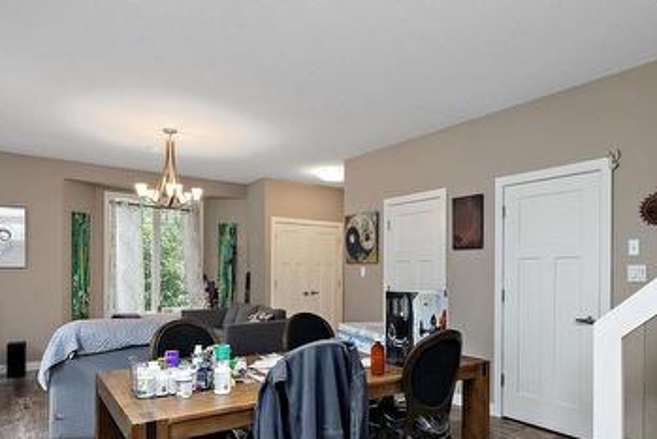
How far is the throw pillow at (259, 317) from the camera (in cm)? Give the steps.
Edges: (247, 318), (274, 315)
Real size: about 28.2 cm
Size in the image = sqrt((274 - 247)^2 + (318 - 315)^2) = 27 px
Focal length: about 460 px
Depth = focal length * real size / size in the image = 460 * 28.2 / 27 = 480.4 cm
